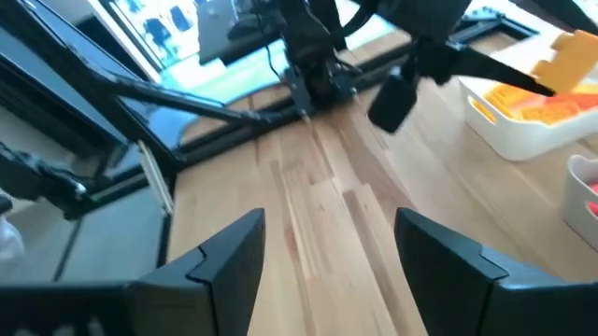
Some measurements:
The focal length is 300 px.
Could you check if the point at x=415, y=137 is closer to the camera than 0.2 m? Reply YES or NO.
NO.
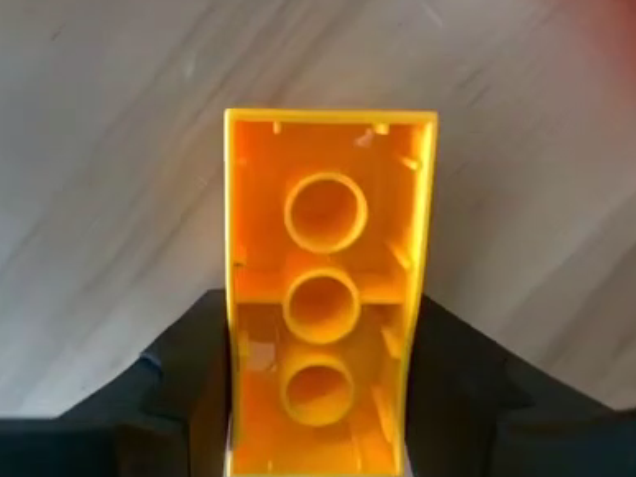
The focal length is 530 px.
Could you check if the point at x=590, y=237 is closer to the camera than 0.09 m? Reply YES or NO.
NO.
